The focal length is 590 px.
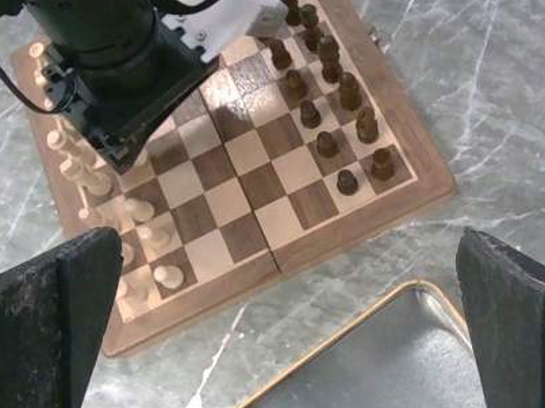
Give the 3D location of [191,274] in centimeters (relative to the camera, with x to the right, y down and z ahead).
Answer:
(-5.9, 5.2, 44.4)

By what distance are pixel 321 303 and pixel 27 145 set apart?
11.70 inches

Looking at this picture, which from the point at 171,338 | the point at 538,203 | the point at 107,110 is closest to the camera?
the point at 107,110

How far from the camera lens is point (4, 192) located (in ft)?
1.720

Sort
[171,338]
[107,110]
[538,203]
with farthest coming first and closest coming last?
[171,338], [538,203], [107,110]

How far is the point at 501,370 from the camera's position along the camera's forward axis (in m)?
0.115

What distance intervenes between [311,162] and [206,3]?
148mm

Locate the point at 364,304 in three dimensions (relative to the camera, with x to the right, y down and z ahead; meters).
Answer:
(0.069, 0.074, 0.437)

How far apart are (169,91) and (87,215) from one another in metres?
0.155

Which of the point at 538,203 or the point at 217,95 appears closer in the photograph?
the point at 538,203

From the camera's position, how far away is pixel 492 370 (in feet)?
0.395

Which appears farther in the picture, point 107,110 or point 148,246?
point 148,246

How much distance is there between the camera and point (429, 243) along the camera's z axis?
1.439ft

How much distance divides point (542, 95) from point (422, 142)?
0.363ft

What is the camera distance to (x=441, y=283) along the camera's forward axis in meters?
0.430

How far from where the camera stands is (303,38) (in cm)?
47.1

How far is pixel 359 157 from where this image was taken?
1.446ft

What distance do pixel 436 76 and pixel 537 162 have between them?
10.6cm

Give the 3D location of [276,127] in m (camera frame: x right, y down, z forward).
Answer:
(0.004, -0.060, 0.460)

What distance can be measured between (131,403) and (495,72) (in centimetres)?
38.4

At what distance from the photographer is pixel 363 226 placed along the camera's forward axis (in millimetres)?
428

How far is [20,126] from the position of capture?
539mm
